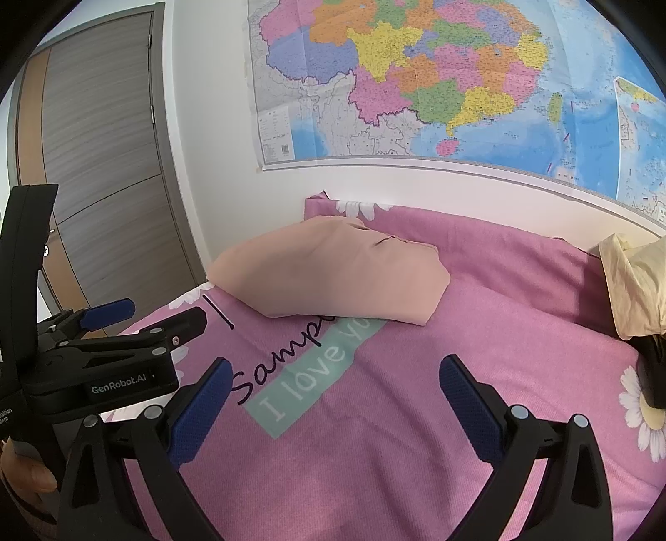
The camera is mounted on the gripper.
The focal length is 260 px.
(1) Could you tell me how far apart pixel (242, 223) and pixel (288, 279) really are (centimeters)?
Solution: About 58.6 cm
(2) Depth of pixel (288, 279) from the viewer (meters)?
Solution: About 0.315 m
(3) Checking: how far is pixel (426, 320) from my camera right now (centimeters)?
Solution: About 28.6 cm
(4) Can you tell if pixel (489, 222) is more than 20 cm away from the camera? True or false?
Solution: True
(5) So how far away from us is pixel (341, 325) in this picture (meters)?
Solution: About 0.304 m
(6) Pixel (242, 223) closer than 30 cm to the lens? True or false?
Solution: False
